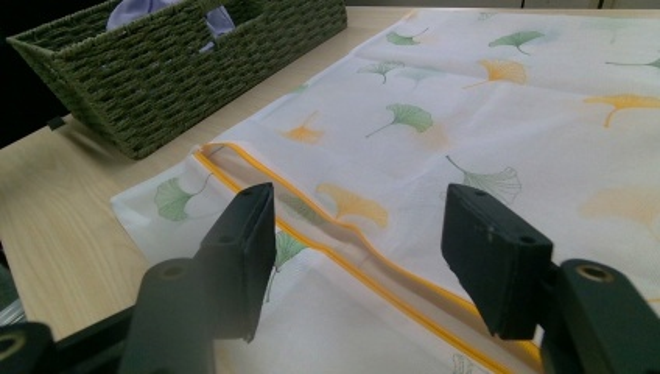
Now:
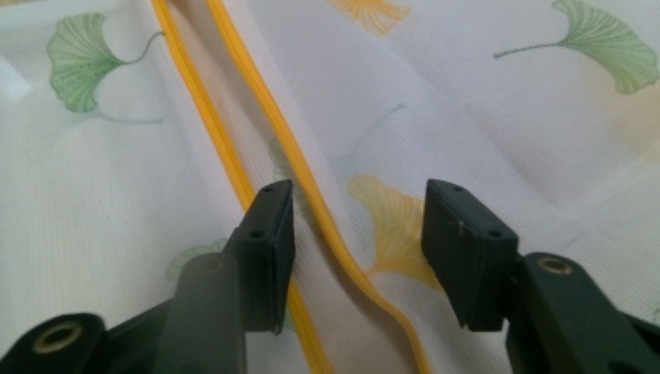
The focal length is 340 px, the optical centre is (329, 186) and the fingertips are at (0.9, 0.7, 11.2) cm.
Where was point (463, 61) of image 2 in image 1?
[352, 143]
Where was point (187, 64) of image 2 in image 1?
[227, 183]
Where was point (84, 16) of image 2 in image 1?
[168, 180]
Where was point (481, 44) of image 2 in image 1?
[358, 134]
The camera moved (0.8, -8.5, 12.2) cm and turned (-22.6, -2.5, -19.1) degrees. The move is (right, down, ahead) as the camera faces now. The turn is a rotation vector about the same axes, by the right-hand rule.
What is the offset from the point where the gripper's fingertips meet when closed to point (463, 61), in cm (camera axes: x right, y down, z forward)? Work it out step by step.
In image 1: (352, 143)
Lens distortion: small
Without the rotation = (352, 143) rotated by (22.6, 2.5, 19.1) degrees = (410, 8)
Shift in x = 410 - 463 = -53 px
Pixels from centre = 410 - 329 = 81 px
Depth = (focal length * move right - pixels from centre * move ahead) / shift = (340 * 0.8 - 81 * 12.2) / (-53) = (272 - 988.2) / (-53) = -716.2 / (-53) = 13.5 cm
Right of the camera = (x - centre x) * depth / focal length = (463 - 329) * 13.5 / 340 = 5.3 cm
Down from the camera = (y - centre y) * depth / focal length = (61 - 186) * 13.5 / 340 = -5.0 cm
Offset = (right, down, depth) - fingertips = (5.3, -5.0, 13.5) - (0.9, 0.7, 11.2) = (4.4, -5.7, 2.3) cm
Between the fingers? no
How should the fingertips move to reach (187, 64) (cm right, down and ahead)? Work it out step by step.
In image 1: (227, 183)
Lens distortion: small
Without the rotation = (227, 183) rotated by (22.6, 2.5, 19.1) degrees = (264, 9)
Shift in x = 264 - 187 = 77 px
Pixels from centre = 264 - 329 = -65 px
Depth = (focal length * move right - pixels from centre * move ahead) / shift = (340 * 0.8 - (-65) * 12.2) / 77 = (272 - (-793)) / 77 = 1065 / 77 = 13.8 cm
Right of the camera = (x - centre x) * depth / focal length = (187 - 329) * 13.8 / 340 = -5.8 cm
Down from the camera = (y - centre y) * depth / focal length = (64 - 186) * 13.8 / 340 = -5.0 cm
Offset = (right, down, depth) - fingertips = (-5.8, -5.0, 13.8) - (0.9, 0.7, 11.2) = (-6.7, -5.7, 2.6) cm
Between the fingers? no
